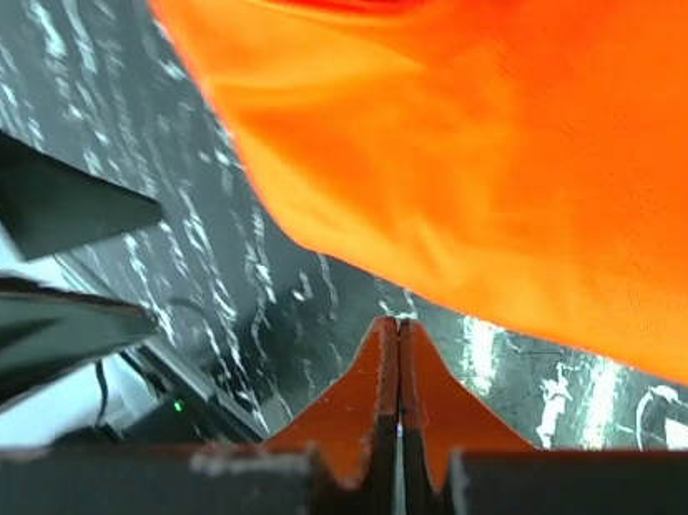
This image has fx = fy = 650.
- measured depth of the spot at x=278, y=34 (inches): 7.0
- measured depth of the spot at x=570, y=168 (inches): 6.0
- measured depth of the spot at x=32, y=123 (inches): 23.4
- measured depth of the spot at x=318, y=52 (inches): 6.8
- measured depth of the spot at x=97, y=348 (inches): 10.6
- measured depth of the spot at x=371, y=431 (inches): 3.3
